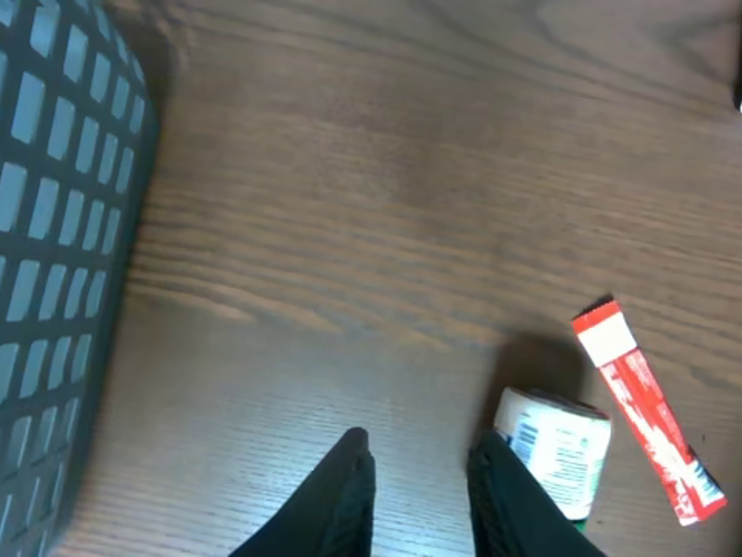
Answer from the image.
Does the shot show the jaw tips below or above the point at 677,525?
above
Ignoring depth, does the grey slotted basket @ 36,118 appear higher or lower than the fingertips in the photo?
higher
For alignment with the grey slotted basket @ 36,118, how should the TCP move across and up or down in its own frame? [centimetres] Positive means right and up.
[-15.4, 4.2]
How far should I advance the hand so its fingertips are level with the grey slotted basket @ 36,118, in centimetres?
13.9
